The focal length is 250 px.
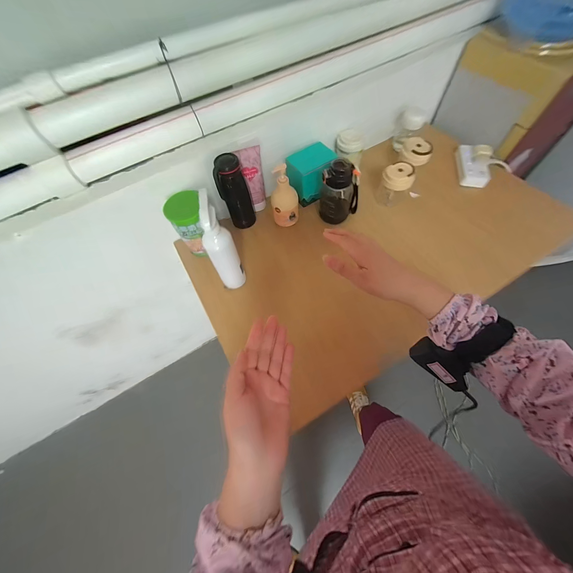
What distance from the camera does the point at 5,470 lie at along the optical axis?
1.187 m

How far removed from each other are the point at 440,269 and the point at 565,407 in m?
0.447

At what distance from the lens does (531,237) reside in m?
0.639

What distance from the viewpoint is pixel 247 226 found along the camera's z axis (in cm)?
74.2

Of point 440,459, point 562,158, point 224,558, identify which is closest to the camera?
point 224,558

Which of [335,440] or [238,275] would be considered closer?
[238,275]

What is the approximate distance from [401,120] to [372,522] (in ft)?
3.209

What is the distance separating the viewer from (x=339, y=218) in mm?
702

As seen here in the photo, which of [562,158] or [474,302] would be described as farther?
[562,158]

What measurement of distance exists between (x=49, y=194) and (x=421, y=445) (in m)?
0.981

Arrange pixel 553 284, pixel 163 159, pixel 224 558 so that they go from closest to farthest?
pixel 224 558
pixel 163 159
pixel 553 284

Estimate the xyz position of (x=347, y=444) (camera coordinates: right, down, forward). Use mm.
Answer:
(274, 706, 1103)

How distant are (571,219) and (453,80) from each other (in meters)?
0.531

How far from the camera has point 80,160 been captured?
51.8cm

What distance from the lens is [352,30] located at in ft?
2.142

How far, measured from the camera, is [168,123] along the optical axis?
566 millimetres

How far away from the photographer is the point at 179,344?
1351 mm

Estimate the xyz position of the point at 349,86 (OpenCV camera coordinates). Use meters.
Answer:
(0.173, -0.553, 0.684)

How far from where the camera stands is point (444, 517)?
1.057 feet

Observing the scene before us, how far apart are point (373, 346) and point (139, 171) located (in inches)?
26.23

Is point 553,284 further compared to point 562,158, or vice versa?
point 553,284

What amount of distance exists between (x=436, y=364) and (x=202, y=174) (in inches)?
25.14

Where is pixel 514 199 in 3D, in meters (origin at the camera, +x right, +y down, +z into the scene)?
(0.627, -0.240, 0.680)
